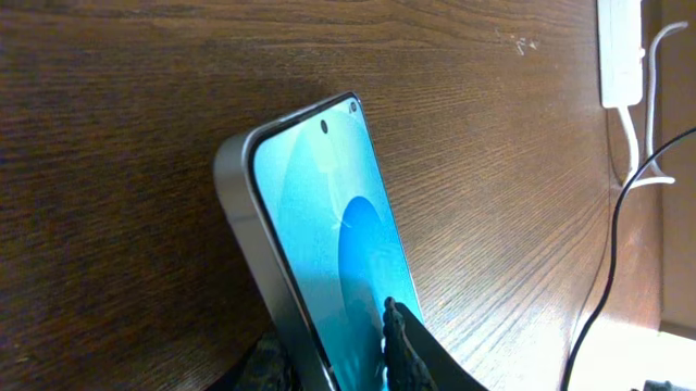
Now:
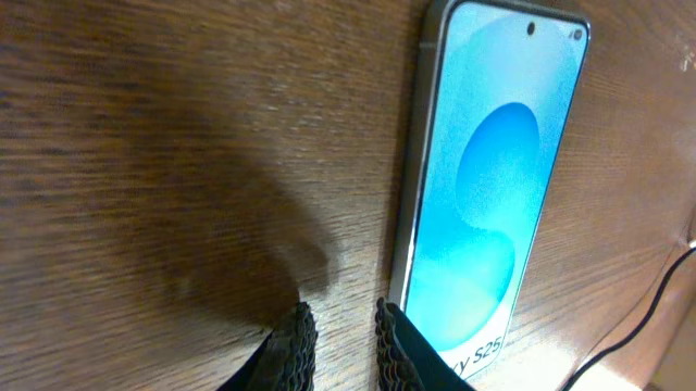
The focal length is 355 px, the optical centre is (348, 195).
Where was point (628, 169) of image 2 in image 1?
[514, 157]
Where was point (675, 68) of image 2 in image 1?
[512, 56]
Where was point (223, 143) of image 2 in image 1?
out of view
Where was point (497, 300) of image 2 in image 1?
hidden
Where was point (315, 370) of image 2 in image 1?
out of view
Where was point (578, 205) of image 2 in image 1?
[475, 213]
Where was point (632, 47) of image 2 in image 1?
[451, 58]
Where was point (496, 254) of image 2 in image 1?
hidden
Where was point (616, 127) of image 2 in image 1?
[477, 129]
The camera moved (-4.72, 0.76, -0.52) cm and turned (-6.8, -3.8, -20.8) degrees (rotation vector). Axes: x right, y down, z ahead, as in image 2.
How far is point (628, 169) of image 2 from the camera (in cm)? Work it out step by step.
Match in image 1: (514, 157)
Lens distortion: small
Without the rotation = (514, 157) rotated by (6.8, 3.8, 20.8) degrees = (556, 182)
Disparity in x = 556 - 628 = -72 px
Pixels from centre = 556 - 348 = 208 px
Depth = (focal length * move right - pixels from centre * move ahead) / disparity = (355 * (-4.72) - 208 * (-0.52)) / (-72) = (-1675.6 - (-108.16)) / (-72) = -1567.44 / (-72) = 21.8 cm
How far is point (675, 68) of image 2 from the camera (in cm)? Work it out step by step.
Match in image 1: (512, 56)
Lens distortion: small
Without the rotation = (512, 56) rotated by (6.8, 3.8, 20.8) degrees = (600, 79)
Disparity in x = 600 - 675 = -75 px
Pixels from centre = 600 - 348 = 252 px
Depth = (focal length * move right - pixels from centre * move ahead) / disparity = (355 * (-4.72) - 252 * (-0.52)) / (-75) = (-1675.6 - (-131.04)) / (-75) = -1544.56 / (-75) = 20.6 cm
